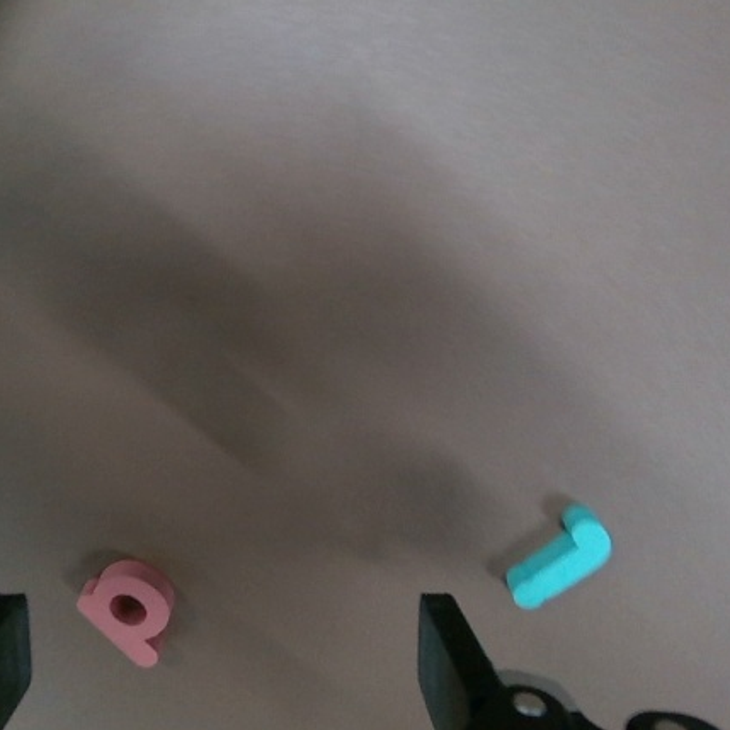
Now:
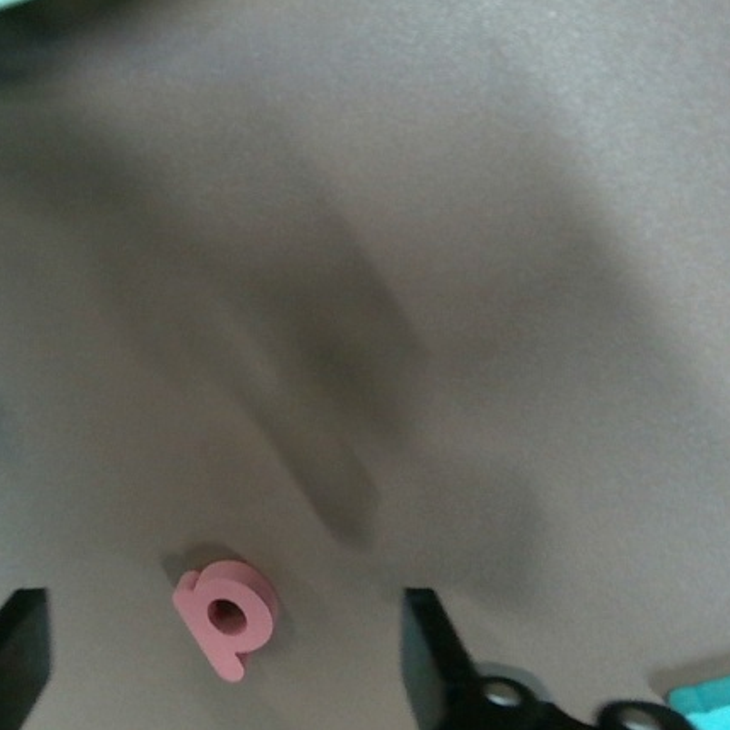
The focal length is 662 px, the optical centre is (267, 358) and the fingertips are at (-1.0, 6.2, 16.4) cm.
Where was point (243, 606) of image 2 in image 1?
[140, 597]
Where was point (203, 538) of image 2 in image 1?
[97, 546]
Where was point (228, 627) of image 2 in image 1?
[132, 618]
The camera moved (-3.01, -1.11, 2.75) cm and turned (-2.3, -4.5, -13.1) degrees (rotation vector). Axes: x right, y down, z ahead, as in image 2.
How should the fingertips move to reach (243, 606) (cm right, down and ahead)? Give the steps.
Match in image 1: (140, 597)
Lens distortion: small
Corrected for the turn = (140, 597) rotated by (2.3, 4.5, 13.1) degrees = (148, 536)
Shift in x = 148 - 243 = -95 px
Pixels from centre = 148 - 267 = -119 px
Depth = (focal length * move right - pixels from centre * move ahead) / shift = (662 * (-3.01) - (-119) * 2.75) / (-95) = (-1992.62 - (-327.25)) / (-95) = -1665.37 / (-95) = 17.5 cm
Right of the camera = (x - centre x) * depth / focal length = (243 - 267) * 17.5 / 662 = -0.6 cm
Down from the camera = (y - centre y) * depth / focal length = (606 - 358) * 17.5 / 662 = 6.6 cm
Offset = (right, down, depth) - fingertips = (-0.6, 6.6, 17.5) - (-1.0, 6.2, 16.4) = (0.4, 0.4, 1.1) cm
Between the fingers? maybe
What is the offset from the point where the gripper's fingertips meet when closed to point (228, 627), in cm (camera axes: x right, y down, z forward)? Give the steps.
Match in image 1: (132, 618)
Lens distortion: small
Corrected for the turn = (132, 618) rotated by (2.3, 4.5, 13.1) degrees = (136, 554)
Shift in x = 136 - 228 = -92 px
Pixels from centre = 136 - 267 = -131 px
Depth = (focal length * move right - pixels from centre * move ahead) / shift = (662 * (-3.01) - (-131) * 2.75) / (-92) = (-1992.62 - (-360.25)) / (-92) = -1632.37 / (-92) = 17.7 cm
Right of the camera = (x - centre x) * depth / focal length = (228 - 267) * 17.7 / 662 = -1.0 cm
Down from the camera = (y - centre y) * depth / focal length = (627 - 358) * 17.7 / 662 = 7.2 cm
Offset = (right, down, depth) - fingertips = (-1.0, 7.2, 17.7) - (-1.0, 6.2, 16.4) = (0.0, 1.0, 1.3) cm
Between the fingers? maybe
